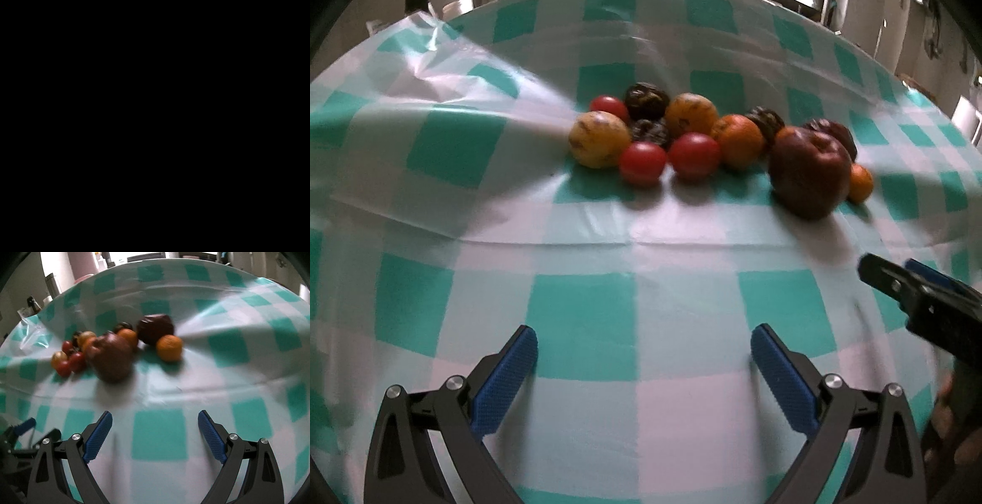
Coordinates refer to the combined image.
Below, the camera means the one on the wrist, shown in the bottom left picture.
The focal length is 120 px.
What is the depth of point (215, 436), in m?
0.074
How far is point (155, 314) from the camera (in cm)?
16.9
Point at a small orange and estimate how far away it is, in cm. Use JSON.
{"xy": [169, 348], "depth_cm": 15.4}
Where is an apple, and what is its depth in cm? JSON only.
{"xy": [110, 357], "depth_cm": 13.5}
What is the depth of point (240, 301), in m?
0.154
